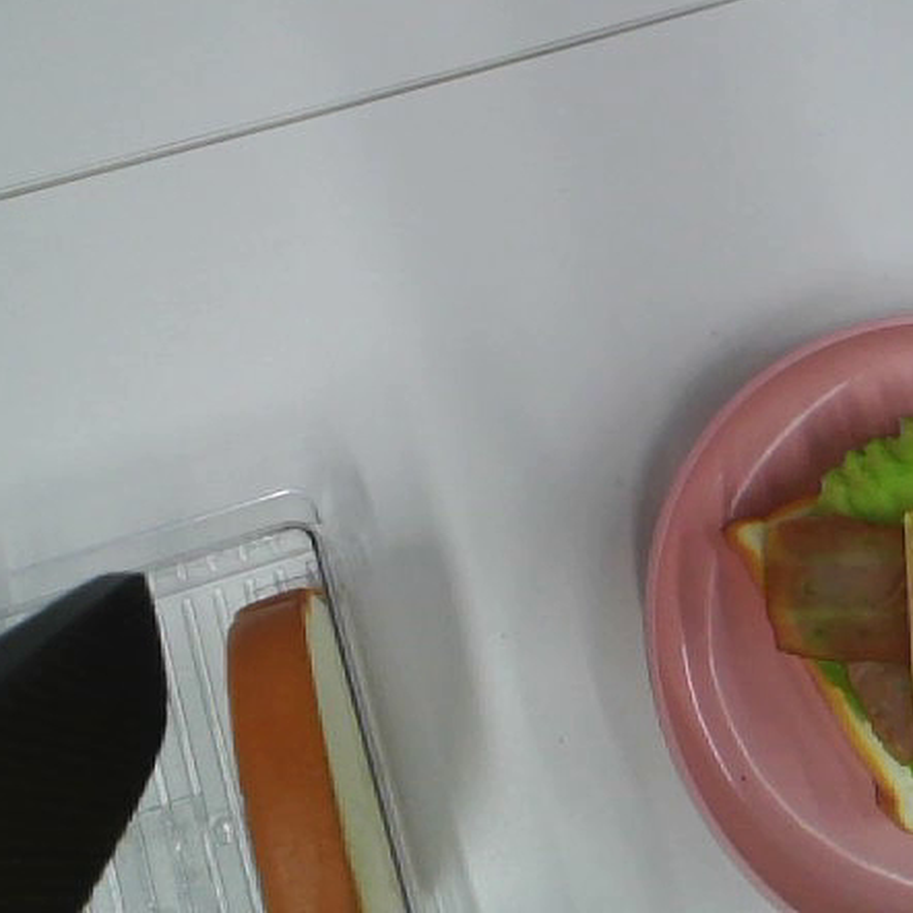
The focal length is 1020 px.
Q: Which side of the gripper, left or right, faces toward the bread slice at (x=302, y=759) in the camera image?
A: Left
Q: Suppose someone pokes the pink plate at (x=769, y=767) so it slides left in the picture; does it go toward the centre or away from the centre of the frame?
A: Toward the centre
